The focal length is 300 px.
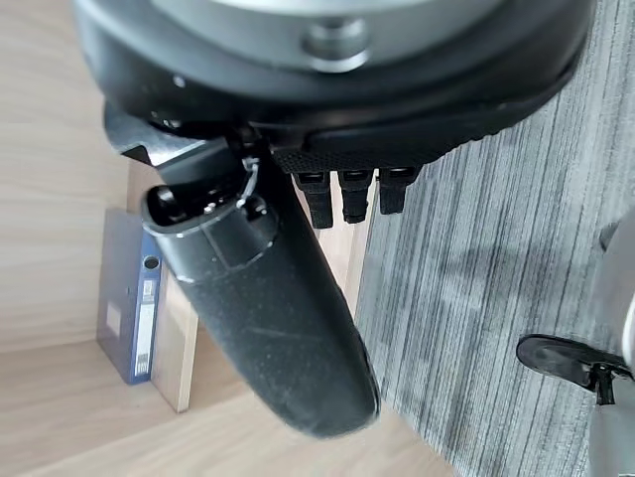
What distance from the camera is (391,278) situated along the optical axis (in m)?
0.722

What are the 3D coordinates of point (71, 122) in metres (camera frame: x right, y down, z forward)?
(-0.442, -0.226, 0.549)

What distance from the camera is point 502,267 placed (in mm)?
580

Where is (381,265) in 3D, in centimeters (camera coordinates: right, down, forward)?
(16.1, 4.4, 73.7)

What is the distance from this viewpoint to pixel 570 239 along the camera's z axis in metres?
0.517

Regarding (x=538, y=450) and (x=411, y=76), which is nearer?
(x=411, y=76)

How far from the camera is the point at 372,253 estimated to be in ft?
2.471

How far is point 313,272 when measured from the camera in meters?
0.070

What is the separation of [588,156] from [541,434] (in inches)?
19.37

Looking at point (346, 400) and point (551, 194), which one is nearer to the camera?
point (346, 400)

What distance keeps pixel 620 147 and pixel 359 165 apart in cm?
63.5

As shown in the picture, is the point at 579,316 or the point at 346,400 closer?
the point at 346,400

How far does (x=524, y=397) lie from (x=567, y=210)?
34.5 cm

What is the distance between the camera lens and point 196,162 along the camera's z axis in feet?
0.205

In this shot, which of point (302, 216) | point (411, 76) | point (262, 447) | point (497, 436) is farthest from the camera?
point (497, 436)

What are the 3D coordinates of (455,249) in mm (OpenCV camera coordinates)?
(295, 5, 633)

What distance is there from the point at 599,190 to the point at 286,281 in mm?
645

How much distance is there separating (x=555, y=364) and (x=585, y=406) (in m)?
0.087

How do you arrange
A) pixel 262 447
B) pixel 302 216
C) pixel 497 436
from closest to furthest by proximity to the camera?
pixel 302 216
pixel 262 447
pixel 497 436

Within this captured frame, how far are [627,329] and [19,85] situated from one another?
0.797m

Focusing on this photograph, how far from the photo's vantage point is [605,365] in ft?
1.517

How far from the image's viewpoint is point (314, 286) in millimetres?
70

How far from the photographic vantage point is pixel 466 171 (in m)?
0.622
